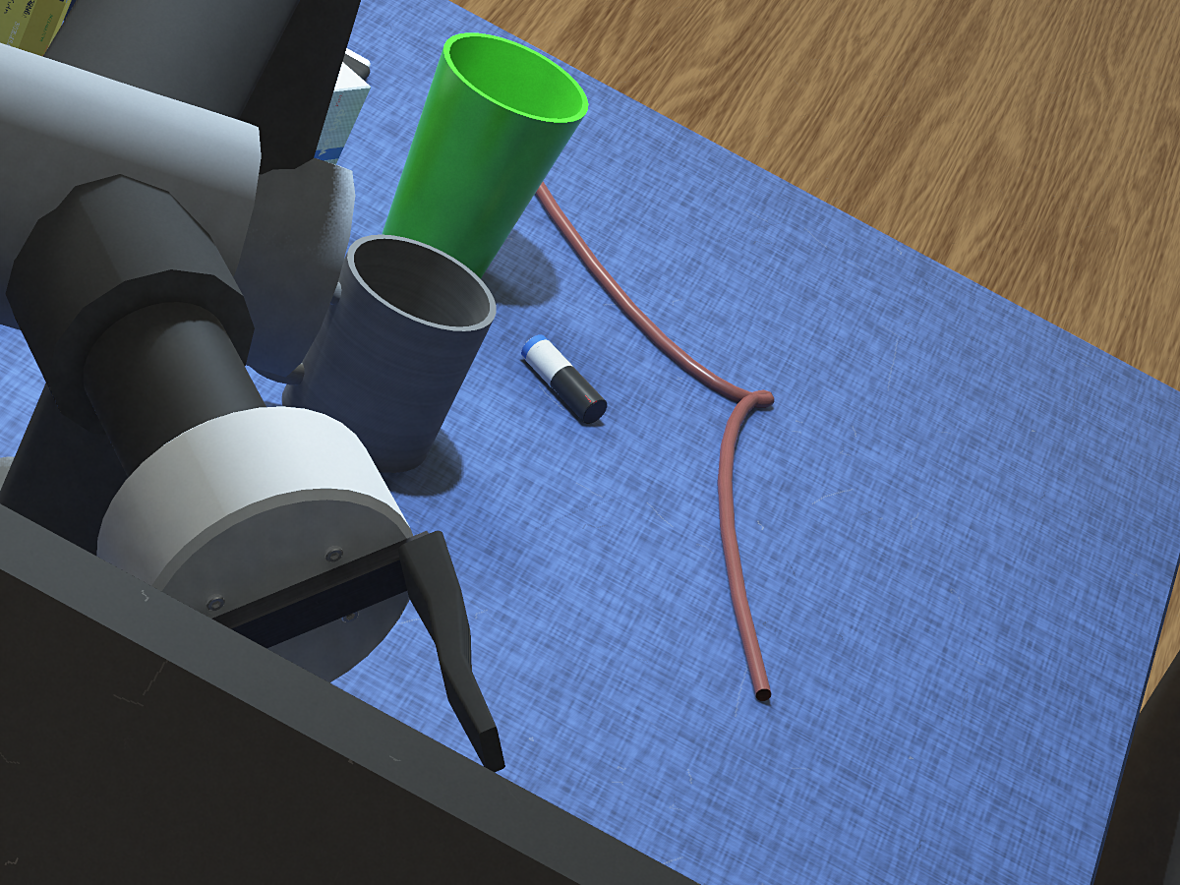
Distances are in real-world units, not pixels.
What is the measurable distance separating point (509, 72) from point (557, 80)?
0.024 m

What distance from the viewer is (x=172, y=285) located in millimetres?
1062

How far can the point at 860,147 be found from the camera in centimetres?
371.0

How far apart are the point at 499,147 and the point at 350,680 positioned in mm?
339

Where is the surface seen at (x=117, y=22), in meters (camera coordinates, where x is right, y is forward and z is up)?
(-0.144, 1.142, 0.128)

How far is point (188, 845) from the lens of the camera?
74.7 cm

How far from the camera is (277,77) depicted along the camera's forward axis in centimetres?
133.4

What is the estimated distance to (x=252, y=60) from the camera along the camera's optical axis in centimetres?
117.4

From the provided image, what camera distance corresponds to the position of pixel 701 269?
1918mm

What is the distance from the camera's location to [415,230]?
177.0 centimetres

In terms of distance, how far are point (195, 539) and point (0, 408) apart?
0.585 meters

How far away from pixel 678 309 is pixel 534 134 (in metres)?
0.173

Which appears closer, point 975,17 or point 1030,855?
point 1030,855

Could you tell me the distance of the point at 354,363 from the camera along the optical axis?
160.2cm

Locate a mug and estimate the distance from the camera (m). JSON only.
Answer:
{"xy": [393, 347], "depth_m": 1.593}

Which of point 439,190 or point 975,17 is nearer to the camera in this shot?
point 439,190

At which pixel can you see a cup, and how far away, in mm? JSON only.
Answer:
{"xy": [483, 146], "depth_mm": 1735}

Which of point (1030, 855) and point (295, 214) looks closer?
point (295, 214)

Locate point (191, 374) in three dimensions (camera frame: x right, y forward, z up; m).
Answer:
(-0.110, 1.039, 0.019)
